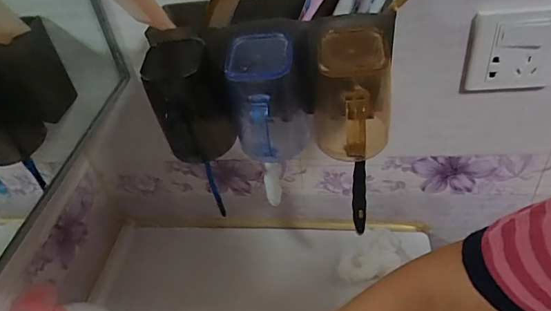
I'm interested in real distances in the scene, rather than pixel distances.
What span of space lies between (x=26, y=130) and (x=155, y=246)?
271 mm

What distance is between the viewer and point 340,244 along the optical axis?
61.9 centimetres

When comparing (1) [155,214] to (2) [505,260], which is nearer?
(2) [505,260]

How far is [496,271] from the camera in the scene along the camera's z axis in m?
0.30

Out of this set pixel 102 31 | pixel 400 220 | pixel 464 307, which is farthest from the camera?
pixel 400 220

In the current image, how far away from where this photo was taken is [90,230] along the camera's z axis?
61.6cm

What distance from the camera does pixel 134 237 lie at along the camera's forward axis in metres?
0.69

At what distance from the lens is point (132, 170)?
0.63 m

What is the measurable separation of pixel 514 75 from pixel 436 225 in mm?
258

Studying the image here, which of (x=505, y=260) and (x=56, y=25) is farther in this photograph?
(x=56, y=25)

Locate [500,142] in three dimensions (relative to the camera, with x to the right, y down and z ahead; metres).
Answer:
(0.270, -0.015, 0.525)

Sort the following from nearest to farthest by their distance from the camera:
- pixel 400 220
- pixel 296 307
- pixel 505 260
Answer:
1. pixel 505 260
2. pixel 296 307
3. pixel 400 220

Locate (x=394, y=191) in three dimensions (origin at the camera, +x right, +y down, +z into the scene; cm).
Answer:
(16.4, 4.9, 60.0)

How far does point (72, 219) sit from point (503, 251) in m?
0.52

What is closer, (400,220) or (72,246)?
(72,246)

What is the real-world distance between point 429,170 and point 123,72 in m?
0.41

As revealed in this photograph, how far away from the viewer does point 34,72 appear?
1.600 feet

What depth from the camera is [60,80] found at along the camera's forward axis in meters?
0.53

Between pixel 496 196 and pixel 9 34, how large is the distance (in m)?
0.61

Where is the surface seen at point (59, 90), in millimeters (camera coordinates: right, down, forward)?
(-268, -80, 527)

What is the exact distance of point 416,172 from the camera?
573 millimetres

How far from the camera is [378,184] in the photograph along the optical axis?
59.5 cm

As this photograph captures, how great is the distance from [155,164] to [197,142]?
0.22 m
